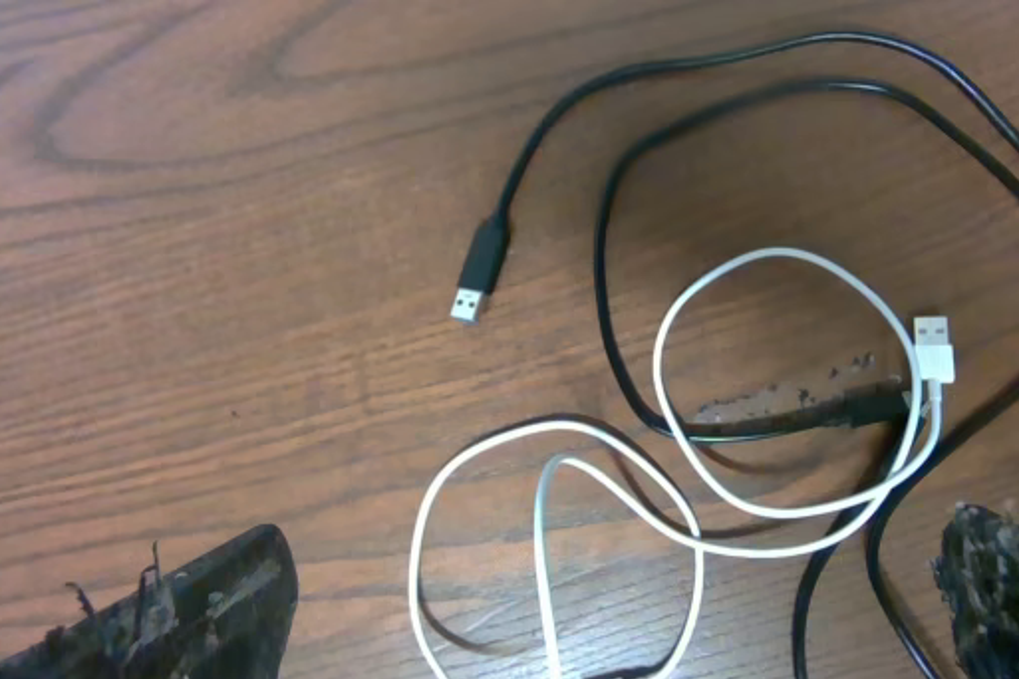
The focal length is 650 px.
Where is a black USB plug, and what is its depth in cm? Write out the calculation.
Position in the image: (479, 274)
Opposite edges: (464, 321), (498, 219)
Span in the image = √((498 - 464)² + (321 - 219)²) = 108 px
True span ≈ 4.5 cm
Distance from the camera = focal length · true span / span in the image = 650 · 4.5 / 108 = 27.1 cm
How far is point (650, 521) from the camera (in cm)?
25.0
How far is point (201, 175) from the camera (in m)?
0.285
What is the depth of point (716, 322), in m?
0.260
